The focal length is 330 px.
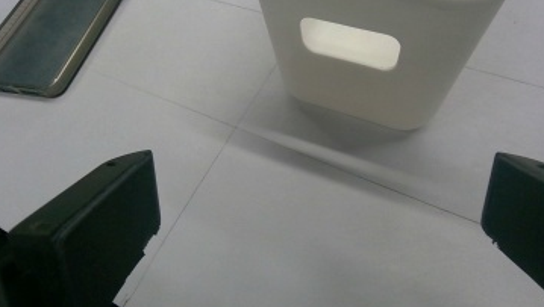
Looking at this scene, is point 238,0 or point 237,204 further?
point 238,0

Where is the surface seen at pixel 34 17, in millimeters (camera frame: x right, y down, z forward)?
(-194, -112, 274)

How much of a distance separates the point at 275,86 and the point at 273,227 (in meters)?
0.088

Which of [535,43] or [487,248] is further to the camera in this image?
[535,43]

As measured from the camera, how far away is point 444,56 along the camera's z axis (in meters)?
0.116

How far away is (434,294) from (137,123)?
188 millimetres

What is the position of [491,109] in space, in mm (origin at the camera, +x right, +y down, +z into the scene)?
(124, -25, 177)

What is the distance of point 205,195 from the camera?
0.181 meters

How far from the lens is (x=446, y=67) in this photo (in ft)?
0.397

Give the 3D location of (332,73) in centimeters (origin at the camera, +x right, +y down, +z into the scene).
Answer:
(2.8, -3.8, 15.2)

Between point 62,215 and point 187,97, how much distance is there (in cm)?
15.9

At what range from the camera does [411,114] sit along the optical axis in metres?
0.157

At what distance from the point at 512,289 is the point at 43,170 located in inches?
10.10

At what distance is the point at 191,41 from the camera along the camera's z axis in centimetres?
23.5

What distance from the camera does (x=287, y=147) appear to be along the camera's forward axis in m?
0.186

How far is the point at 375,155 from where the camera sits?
0.176m

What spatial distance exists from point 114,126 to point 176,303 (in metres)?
0.116

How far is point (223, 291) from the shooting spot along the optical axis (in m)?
0.158

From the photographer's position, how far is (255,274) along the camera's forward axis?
0.522 feet

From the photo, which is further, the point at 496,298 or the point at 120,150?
the point at 120,150

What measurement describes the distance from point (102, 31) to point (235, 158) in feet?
0.527

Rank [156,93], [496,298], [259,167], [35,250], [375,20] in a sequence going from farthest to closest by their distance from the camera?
[156,93] → [259,167] → [496,298] → [375,20] → [35,250]

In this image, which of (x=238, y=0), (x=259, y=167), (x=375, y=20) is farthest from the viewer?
(x=238, y=0)
